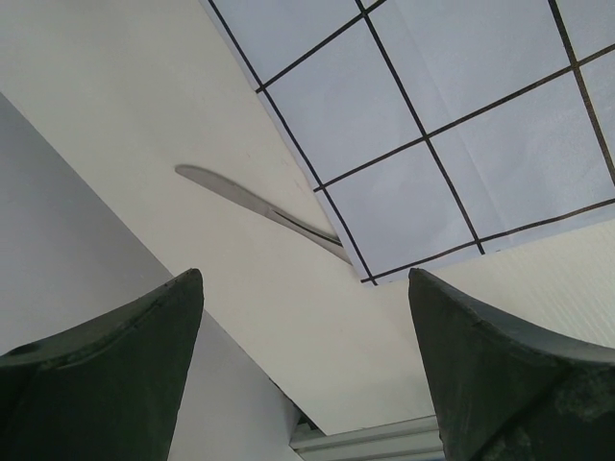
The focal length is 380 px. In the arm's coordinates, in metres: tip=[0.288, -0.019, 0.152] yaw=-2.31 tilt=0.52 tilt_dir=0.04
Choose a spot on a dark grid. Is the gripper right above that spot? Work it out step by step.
Dark grid: at (575, 66)
Where the gripper would land: (381, 166)
Error right in the picture ≈ 0.098 m
Error up in the picture ≈ 0.068 m
Picture right, in the arm's axes = (cos(yaw), sin(yaw)) = (cos(-2.31), sin(-2.31)) = (-0.674, -0.739)
Picture up, in the arm's axes = (-sin(yaw), cos(yaw)) = (0.739, -0.674)
Move = error right × picture right + error up × picture up = 0.098 × (-0.674, -0.739) + 0.068 × (0.739, -0.674) = (-0.016, -0.118) m
Target = tip + move = (0.288, -0.019) + (-0.016, -0.118) = (0.272, -0.137) m
Length of the move = √((-0.016)² + (-0.118)²) = 0.119 m
Lined up (within 0.02 m)? 0.119 ≥ 0.02, so no
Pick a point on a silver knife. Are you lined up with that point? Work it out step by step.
Silver knife: at (206, 178)
Where the gripper would land: (381, 166)
Error right in the picture ≈ -0.149 m
Error up in the picture ≈ -0.028 m
Picture right, in the arm's axes = (cos(yaw), sin(yaw)) = (cos(-2.31), sin(-2.31)) = (-0.674, -0.739)
Picture up, in the arm's axes = (-sin(yaw), cos(yaw)) = (0.739, -0.674)
Move = error right × picture right + error up × picture up = -0.149 × (-0.674, -0.739) + (-0.028) × (0.739, -0.674) = (0.080, 0.129) m
Target = tip + move = (0.288, -0.019) + (0.080, 0.129) = (0.368, 0.110) m
Length of the move = √(0.080² + 0.129²) = 0.152 m
Lined up (within 0.02 m)? 0.152 ≥ 0.02, so no
